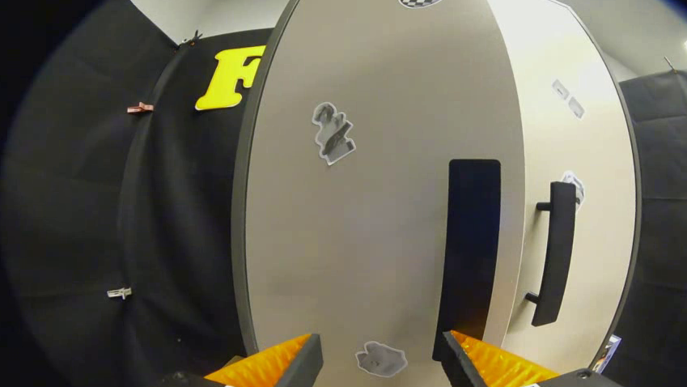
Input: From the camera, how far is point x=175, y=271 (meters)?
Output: around 0.736 meters
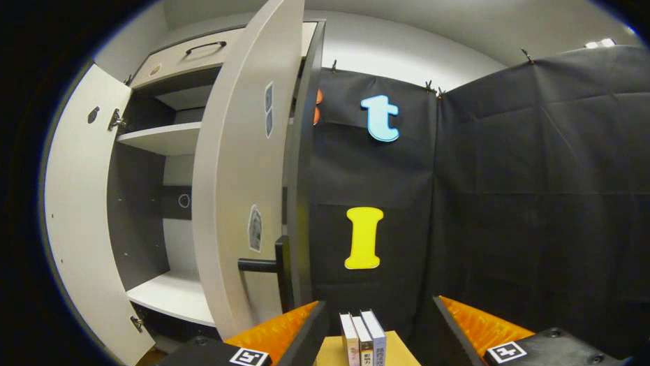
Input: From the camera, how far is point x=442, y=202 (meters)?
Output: around 0.890 meters
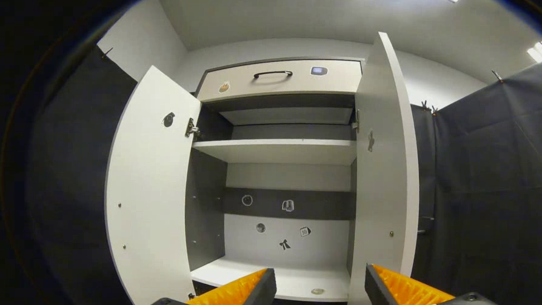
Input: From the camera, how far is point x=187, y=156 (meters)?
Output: around 0.496 meters
